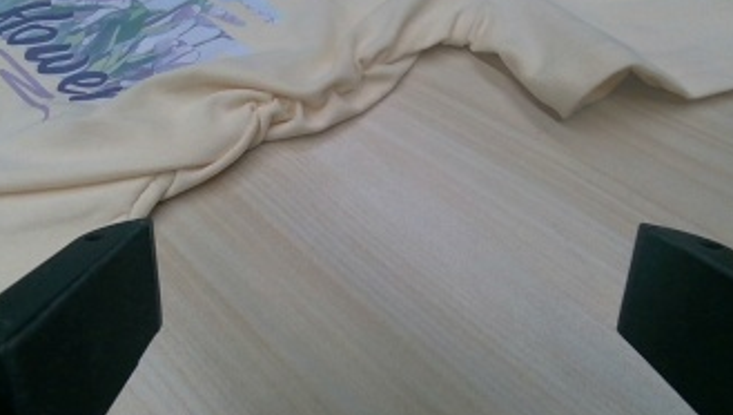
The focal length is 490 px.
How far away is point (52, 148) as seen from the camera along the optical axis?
0.532 feet

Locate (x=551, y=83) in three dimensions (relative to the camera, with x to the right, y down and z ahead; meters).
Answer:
(0.068, -0.046, 0.183)

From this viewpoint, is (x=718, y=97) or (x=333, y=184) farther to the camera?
(x=718, y=97)

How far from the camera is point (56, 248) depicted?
152 mm

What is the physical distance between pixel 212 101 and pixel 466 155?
0.096m

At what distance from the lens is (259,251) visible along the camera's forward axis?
15.8 centimetres

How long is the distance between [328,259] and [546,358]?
7.0cm

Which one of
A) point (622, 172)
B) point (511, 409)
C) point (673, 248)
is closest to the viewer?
point (673, 248)

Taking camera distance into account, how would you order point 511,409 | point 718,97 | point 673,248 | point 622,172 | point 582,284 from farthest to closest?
point 718,97 > point 622,172 > point 582,284 > point 511,409 > point 673,248

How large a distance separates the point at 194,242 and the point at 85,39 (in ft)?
0.404

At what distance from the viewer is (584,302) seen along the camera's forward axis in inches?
5.94

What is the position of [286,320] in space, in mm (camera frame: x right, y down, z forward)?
(-24, 34, 145)

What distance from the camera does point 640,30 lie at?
22.1cm

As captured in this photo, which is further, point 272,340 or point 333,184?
point 333,184

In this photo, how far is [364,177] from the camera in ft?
0.572

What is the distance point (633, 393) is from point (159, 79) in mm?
182

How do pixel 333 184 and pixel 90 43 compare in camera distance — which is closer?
pixel 333 184

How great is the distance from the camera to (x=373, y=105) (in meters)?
0.193

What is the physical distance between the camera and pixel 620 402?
135 mm

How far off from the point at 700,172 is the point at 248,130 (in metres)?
0.163

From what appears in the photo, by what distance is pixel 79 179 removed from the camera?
0.518 feet

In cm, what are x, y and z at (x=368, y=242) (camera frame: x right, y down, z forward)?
(0.0, 1.1, 16.0)

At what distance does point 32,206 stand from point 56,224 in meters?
0.012
